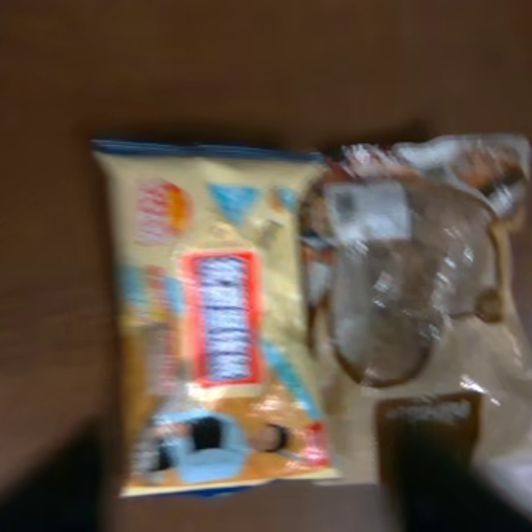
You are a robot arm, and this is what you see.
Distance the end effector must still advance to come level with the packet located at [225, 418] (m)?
Around 0.150 metres forward.
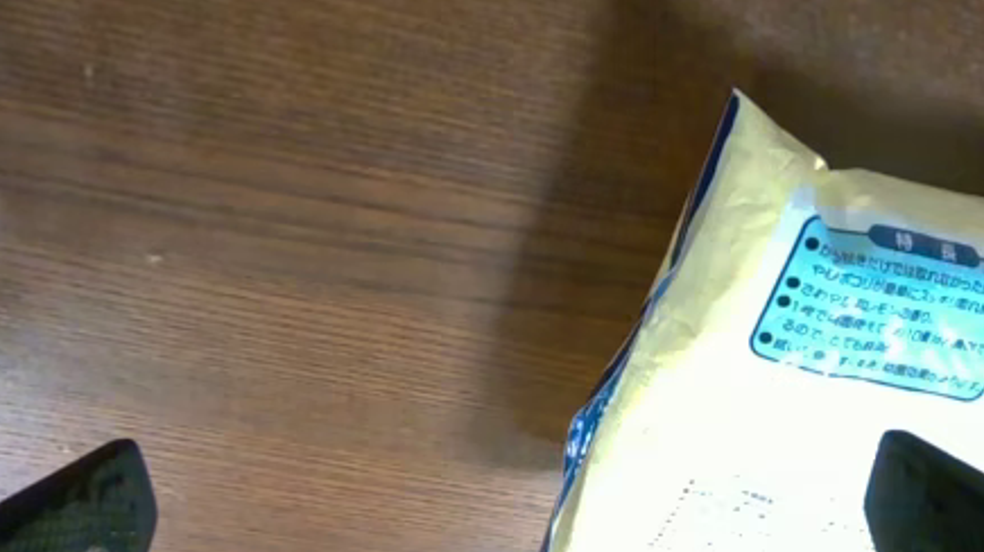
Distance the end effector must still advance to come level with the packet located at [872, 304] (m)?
Around 0.065 metres forward.
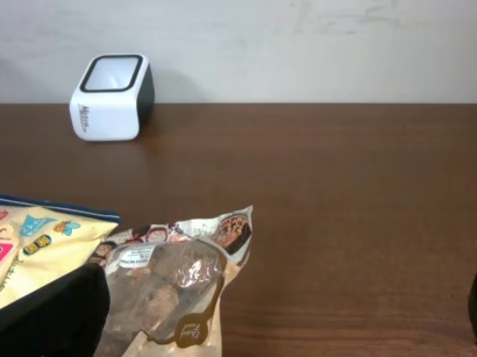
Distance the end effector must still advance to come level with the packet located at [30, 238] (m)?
Around 0.168 metres forward.
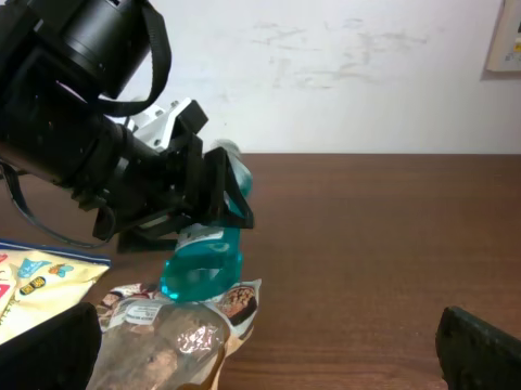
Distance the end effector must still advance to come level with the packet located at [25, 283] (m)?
Around 0.165 metres forward.
